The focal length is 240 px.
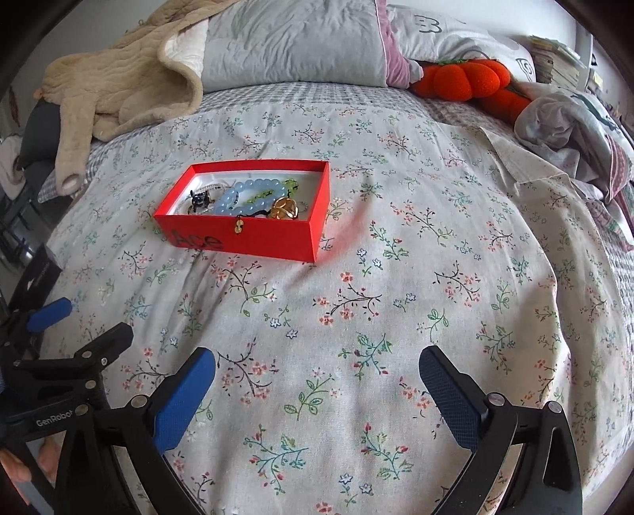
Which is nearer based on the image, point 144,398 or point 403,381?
point 144,398

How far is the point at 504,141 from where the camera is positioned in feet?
1.036

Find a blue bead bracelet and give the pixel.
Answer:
[234,200]

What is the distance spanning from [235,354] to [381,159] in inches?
13.87

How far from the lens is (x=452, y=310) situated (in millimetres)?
204

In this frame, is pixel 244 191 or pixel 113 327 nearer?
pixel 113 327

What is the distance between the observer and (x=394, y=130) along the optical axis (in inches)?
14.64

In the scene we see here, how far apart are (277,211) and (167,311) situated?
0.153 metres

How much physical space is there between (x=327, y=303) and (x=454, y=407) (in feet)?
0.499

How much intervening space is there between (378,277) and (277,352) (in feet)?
0.376

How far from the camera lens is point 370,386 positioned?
0.573 ft

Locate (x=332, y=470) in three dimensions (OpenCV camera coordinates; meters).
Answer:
(0.010, 0.137, 0.136)

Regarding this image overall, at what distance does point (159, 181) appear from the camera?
34.4 centimetres

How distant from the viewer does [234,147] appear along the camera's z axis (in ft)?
1.287

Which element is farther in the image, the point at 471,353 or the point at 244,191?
the point at 244,191

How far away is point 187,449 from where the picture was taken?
0.140 meters

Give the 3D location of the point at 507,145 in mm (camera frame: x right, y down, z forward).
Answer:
(364, -256, 311)

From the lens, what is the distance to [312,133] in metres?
0.388
